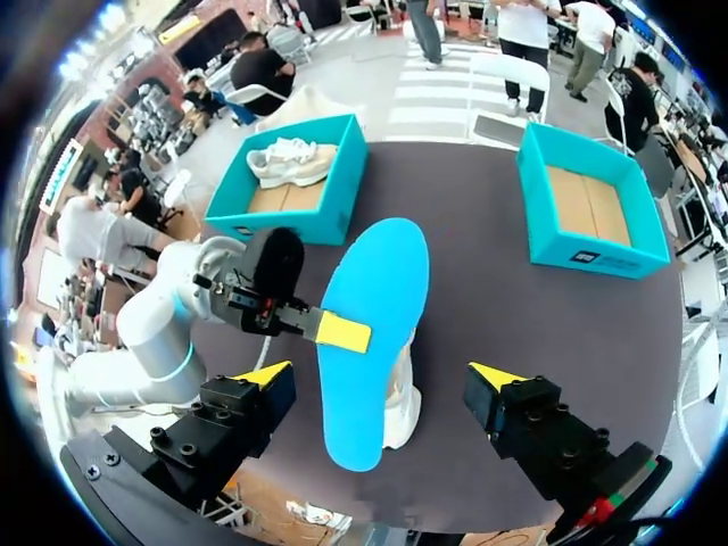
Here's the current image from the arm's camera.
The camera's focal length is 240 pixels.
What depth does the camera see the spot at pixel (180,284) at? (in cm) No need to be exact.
23 cm

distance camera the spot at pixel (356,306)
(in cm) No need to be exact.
20 cm

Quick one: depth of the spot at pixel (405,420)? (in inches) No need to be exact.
14 in

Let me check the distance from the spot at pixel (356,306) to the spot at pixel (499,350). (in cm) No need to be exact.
34 cm

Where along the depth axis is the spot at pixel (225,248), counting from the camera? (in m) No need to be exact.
0.27 m

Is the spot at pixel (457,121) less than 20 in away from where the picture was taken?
no

